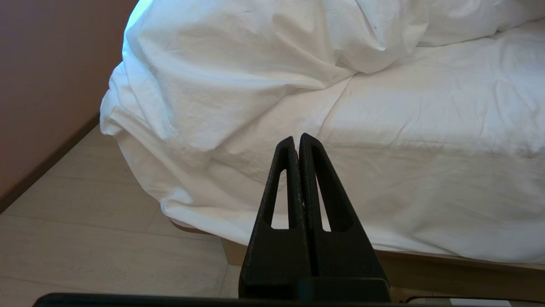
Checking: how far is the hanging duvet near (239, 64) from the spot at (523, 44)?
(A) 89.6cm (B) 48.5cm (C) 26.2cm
B
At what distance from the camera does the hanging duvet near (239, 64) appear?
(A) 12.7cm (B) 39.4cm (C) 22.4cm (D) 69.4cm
B
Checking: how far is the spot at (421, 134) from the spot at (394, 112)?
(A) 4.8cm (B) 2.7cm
A
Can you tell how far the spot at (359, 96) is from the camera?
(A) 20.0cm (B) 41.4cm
B
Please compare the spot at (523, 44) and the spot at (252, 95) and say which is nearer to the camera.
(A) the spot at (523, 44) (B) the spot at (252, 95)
B
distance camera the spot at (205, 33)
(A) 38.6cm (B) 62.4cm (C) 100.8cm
A
